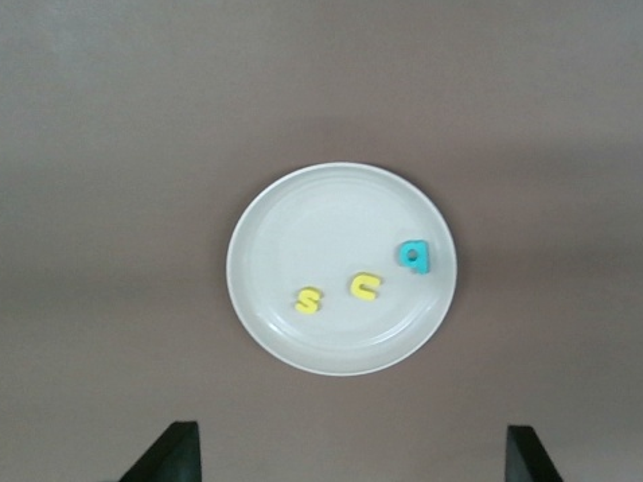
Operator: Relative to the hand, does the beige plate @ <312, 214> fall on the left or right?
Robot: left
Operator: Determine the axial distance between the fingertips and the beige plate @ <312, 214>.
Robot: 11.9 inches
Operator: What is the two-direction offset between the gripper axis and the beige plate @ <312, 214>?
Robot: left 2.2 inches / up 2.1 inches
